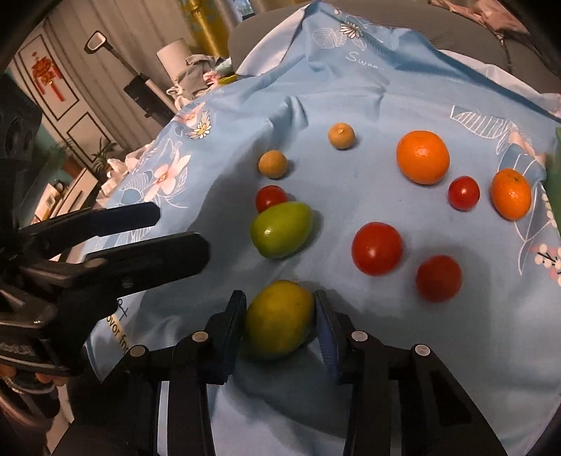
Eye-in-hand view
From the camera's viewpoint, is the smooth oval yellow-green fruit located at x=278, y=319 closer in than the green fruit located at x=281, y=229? yes
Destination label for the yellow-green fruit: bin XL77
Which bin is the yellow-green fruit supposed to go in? Bin XL77
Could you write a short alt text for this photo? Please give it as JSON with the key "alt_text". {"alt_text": "A black gripper reaching toward a yellow-green fruit on a blue floral cloth scattered with red, orange and brown round fruits."}
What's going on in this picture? A black gripper is positioned around a yellow-green fruit on a blue cloth with a floral pattern, with several other small red, orange, green and brown fruits spread out beyond it.
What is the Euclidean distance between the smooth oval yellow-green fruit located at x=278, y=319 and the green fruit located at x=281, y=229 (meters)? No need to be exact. 0.05
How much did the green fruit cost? The photo can't tell me what it cost.
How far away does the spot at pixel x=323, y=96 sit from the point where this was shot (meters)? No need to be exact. 0.21
